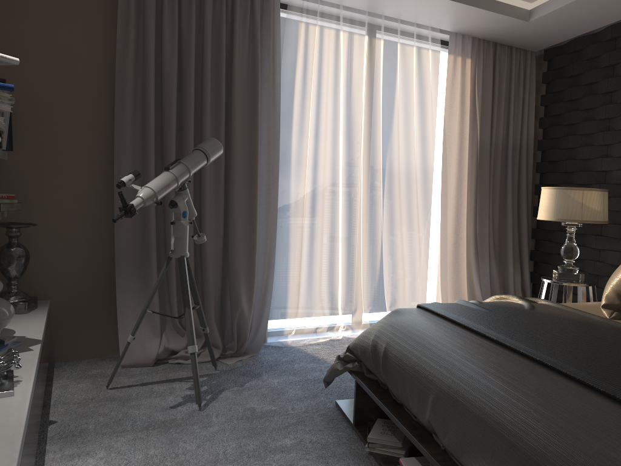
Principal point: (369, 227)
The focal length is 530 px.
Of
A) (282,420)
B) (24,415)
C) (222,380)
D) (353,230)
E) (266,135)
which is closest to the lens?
(24,415)

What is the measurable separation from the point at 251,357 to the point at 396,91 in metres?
2.27

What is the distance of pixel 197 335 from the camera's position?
3.49m

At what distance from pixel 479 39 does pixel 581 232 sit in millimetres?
1840

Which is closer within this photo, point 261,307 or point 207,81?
point 207,81

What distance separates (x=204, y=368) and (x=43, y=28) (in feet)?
7.30

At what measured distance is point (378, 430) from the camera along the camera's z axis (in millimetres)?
2356

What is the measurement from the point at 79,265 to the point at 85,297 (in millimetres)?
206

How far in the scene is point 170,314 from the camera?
3.45 metres

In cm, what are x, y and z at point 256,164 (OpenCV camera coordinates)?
(-76, -43, 359)

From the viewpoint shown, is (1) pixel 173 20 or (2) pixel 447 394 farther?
(1) pixel 173 20

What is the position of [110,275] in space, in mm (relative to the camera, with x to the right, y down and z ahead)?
(-1646, 305, 3388)

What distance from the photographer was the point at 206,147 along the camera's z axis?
3.00 metres

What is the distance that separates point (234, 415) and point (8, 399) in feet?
3.56

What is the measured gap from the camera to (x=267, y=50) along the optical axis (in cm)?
365

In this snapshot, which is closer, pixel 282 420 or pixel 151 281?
pixel 282 420

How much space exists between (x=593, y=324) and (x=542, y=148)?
288 cm

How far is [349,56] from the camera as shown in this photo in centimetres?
403

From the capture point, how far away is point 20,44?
3070 millimetres

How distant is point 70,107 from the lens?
10.5 feet

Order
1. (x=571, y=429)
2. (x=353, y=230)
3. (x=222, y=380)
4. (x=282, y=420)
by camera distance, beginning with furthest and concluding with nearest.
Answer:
1. (x=353, y=230)
2. (x=222, y=380)
3. (x=282, y=420)
4. (x=571, y=429)

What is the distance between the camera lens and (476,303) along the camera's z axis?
2.63 meters

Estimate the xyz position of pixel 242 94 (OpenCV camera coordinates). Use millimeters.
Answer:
(-848, -892, 3571)
